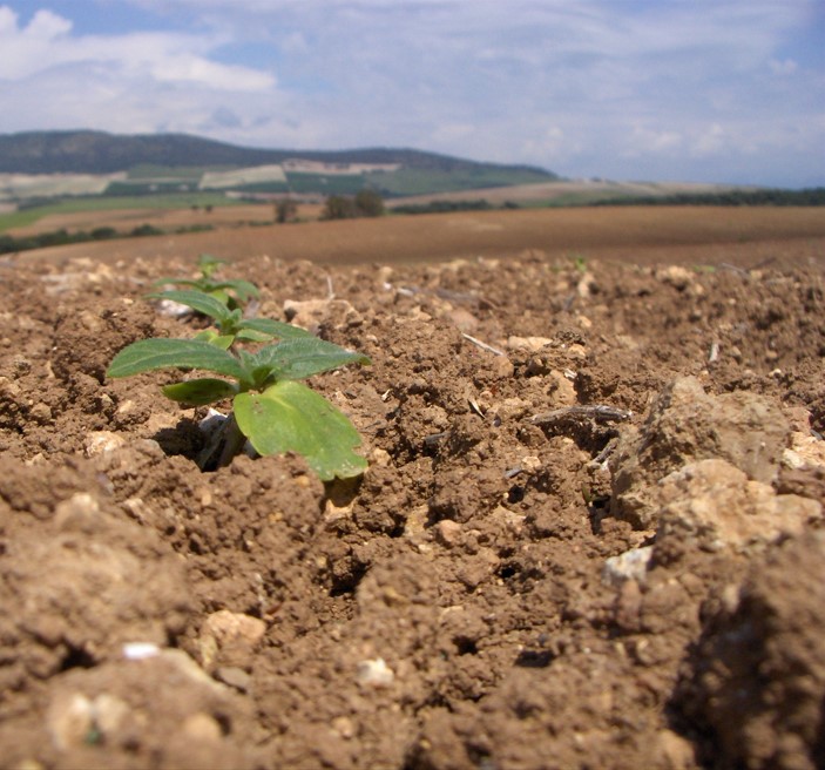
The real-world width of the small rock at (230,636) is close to 0.02m.
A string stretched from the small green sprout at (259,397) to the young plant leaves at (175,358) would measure 0.03m.
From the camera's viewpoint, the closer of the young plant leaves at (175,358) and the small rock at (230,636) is the small rock.
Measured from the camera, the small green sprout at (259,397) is 0.41m away.
